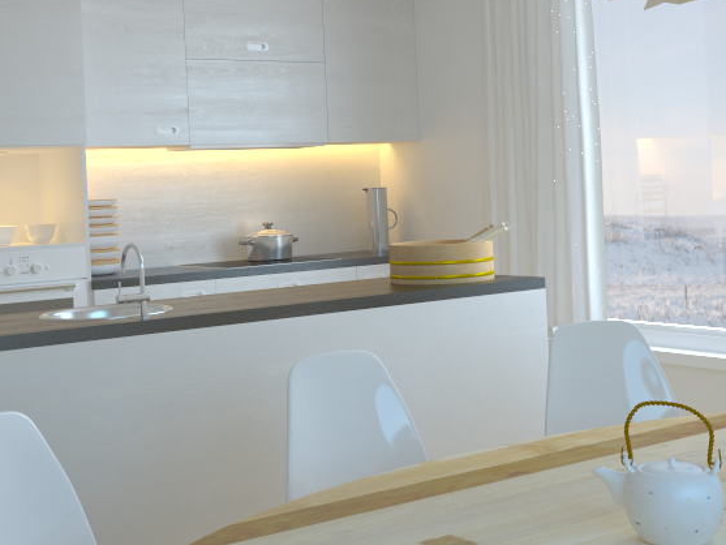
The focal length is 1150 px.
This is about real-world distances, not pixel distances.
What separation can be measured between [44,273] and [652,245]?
2.66 metres

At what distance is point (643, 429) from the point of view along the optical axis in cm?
260

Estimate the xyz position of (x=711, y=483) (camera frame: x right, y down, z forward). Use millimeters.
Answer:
(518, 311, 1764)

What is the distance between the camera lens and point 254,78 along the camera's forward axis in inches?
224

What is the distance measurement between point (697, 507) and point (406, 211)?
4774mm

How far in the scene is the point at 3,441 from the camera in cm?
218

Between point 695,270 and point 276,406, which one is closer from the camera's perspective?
point 276,406

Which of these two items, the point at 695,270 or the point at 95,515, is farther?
the point at 695,270

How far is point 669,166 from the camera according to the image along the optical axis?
5.04m

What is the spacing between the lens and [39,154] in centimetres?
545

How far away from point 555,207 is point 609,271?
39cm

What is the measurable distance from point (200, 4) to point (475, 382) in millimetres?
2572

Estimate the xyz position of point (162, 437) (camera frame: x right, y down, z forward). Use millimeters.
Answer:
(-568, 464, 3294)

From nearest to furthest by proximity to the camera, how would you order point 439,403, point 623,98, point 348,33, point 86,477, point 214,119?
point 86,477 < point 439,403 < point 623,98 < point 214,119 < point 348,33

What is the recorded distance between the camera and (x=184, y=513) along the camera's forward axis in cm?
334

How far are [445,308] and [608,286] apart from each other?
1.76 metres

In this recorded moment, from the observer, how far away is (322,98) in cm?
594

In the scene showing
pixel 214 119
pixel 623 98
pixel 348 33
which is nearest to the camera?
pixel 623 98

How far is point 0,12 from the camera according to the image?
15.6 ft

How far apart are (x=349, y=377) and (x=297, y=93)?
327cm

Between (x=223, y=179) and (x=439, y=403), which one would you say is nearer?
(x=439, y=403)

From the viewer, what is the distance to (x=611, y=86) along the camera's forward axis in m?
5.26

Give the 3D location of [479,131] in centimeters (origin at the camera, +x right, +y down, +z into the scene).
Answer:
(59, -73, 590)
